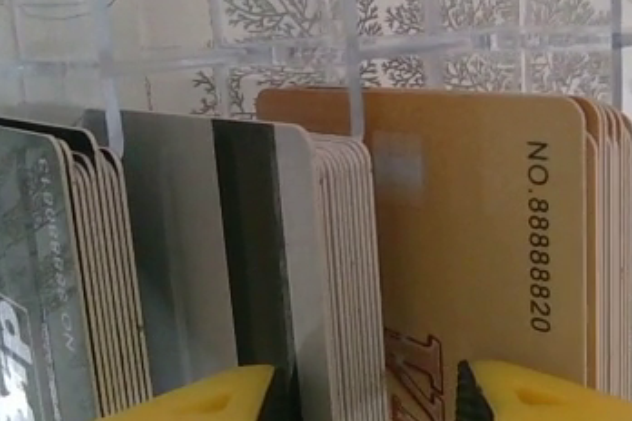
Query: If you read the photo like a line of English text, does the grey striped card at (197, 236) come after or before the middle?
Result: Before.
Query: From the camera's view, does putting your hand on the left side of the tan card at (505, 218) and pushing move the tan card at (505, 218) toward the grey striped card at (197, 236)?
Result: No.
